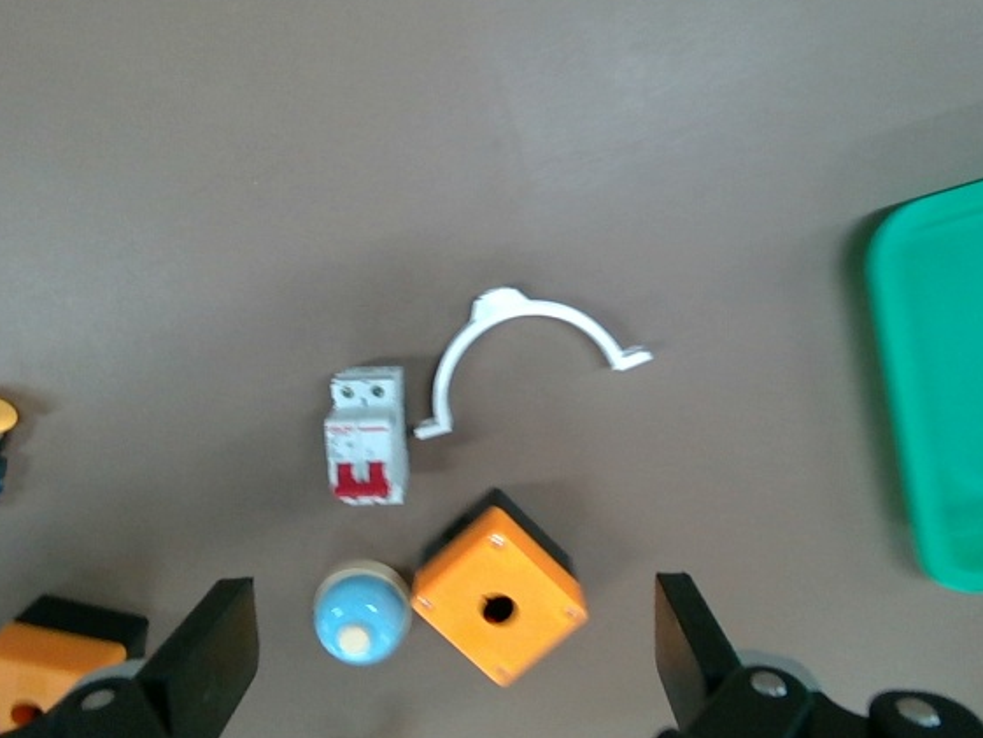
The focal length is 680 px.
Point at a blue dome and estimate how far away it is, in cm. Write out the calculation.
Pixel: (360, 614)
Opposite edges: (362, 560), (362, 665)
Apparent size = 665 − 560 = 105 px
Physical size ≈ 6.6 cm
Depth = focal length × physical size / apparent size = 680 × 6.6 / 105 = 42.7 cm
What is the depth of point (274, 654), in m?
0.477
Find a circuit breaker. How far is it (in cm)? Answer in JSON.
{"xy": [368, 433], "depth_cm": 37.7}
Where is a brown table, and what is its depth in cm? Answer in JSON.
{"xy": [463, 93], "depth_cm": 39.8}
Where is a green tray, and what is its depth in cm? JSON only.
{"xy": [969, 411], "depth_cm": 44.4}
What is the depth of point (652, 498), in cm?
45.6
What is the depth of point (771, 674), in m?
0.106
